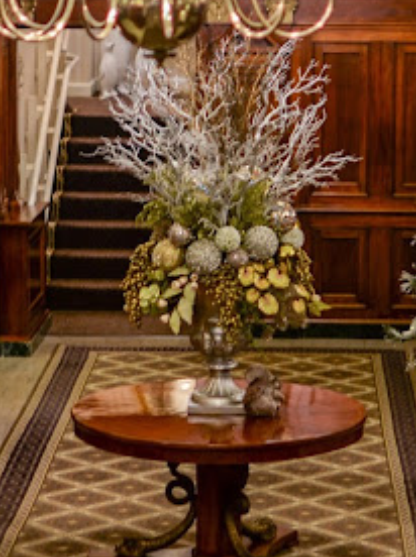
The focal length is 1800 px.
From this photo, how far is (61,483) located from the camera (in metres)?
10.9

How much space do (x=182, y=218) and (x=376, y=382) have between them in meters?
4.60

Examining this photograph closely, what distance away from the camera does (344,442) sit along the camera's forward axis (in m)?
9.01

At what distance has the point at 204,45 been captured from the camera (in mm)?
14411

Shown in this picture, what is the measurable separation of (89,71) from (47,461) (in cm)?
846

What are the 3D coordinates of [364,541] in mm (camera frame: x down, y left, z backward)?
(1428, -848, -9897)

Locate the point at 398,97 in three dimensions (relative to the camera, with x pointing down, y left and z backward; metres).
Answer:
(-1.47, -1.55, -14.64)

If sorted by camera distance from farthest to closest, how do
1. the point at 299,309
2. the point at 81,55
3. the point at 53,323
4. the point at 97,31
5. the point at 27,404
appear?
the point at 81,55 → the point at 53,323 → the point at 27,404 → the point at 299,309 → the point at 97,31

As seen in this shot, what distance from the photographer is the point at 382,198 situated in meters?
14.8

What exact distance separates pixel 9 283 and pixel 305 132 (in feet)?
8.54

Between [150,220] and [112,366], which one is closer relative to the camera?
[150,220]

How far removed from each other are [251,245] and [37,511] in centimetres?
233

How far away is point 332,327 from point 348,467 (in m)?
3.73

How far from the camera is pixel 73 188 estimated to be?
1615 cm

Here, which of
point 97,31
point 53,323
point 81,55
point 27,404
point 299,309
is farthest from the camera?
point 81,55

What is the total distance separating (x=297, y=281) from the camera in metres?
9.24

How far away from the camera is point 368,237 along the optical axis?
14.8 m

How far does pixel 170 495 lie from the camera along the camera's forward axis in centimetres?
945

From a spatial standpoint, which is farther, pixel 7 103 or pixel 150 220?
pixel 7 103

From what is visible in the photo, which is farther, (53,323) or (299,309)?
(53,323)

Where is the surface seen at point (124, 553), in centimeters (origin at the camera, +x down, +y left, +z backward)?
(142, 43, -938)

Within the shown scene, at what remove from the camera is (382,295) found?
588 inches

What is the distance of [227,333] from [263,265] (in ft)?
1.29
